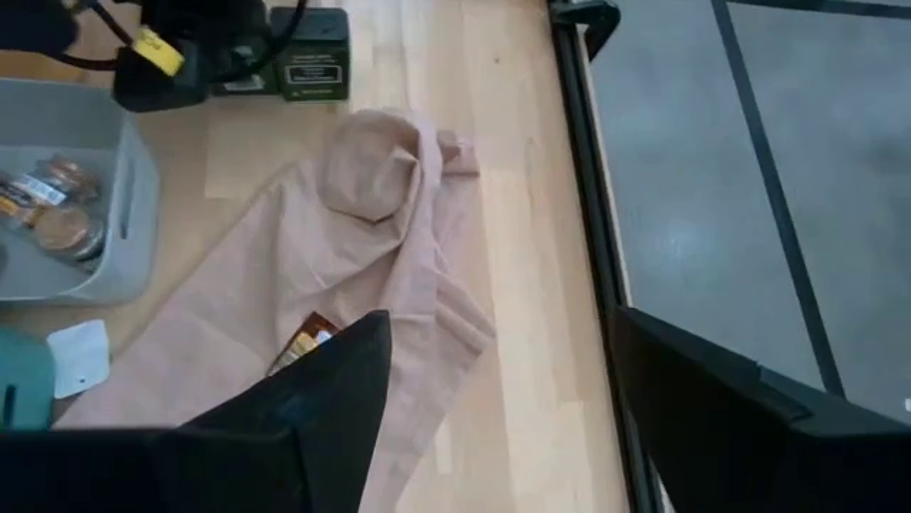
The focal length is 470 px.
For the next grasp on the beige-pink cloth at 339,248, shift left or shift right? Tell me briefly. From what I can see, left.
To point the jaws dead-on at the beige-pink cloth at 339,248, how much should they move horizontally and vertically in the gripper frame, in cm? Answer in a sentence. The gripper should go 10.5 centimetres left and 7.1 centimetres down.
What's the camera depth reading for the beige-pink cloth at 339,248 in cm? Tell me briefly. Somewhere near 37.5 centimetres.
